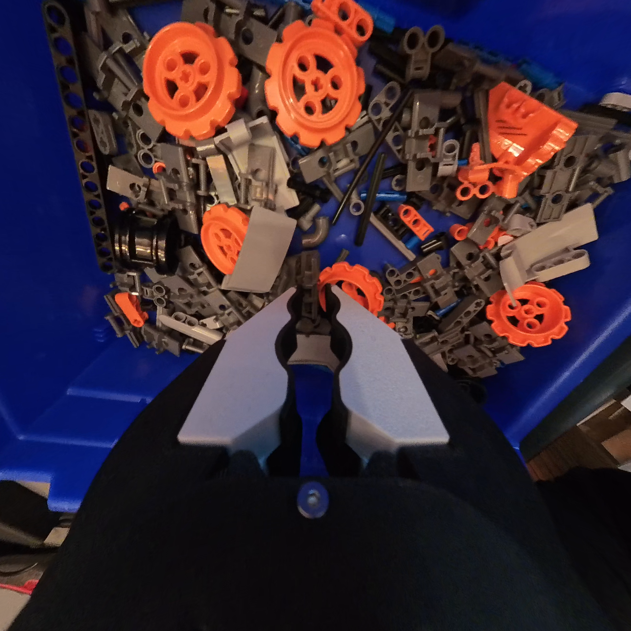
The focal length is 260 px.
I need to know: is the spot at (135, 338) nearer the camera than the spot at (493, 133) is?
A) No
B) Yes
A

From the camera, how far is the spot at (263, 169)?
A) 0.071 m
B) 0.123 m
B

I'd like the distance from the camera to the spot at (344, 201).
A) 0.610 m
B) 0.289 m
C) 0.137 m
C

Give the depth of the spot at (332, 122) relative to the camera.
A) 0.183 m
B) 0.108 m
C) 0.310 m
B

